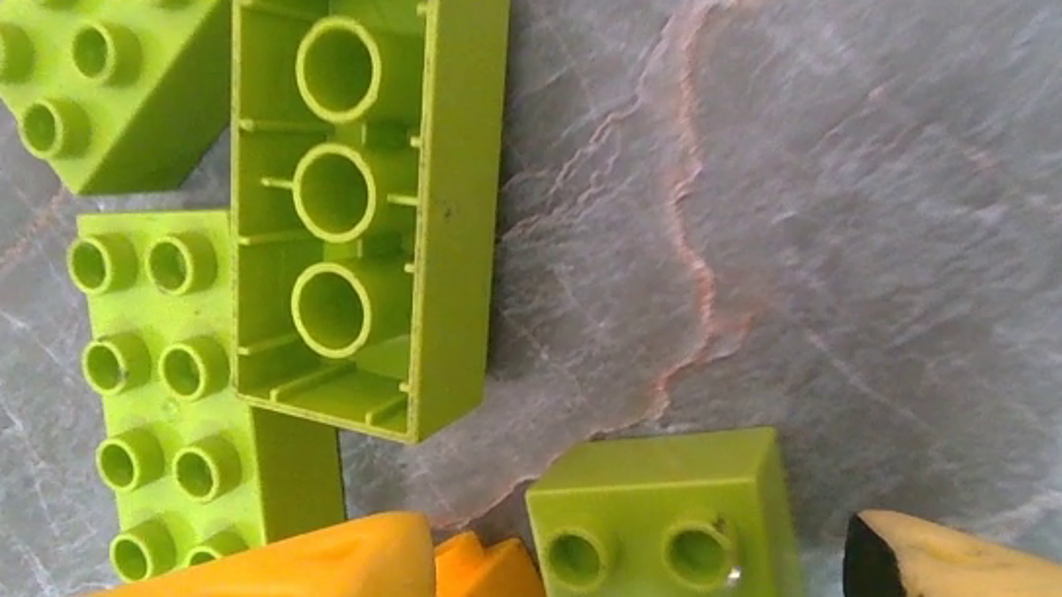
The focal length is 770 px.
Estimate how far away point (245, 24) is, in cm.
10.2
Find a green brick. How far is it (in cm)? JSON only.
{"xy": [662, 533], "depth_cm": 8.9}
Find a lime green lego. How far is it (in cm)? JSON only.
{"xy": [366, 44], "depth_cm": 9.8}
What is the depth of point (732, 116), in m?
0.106
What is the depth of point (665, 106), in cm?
10.9
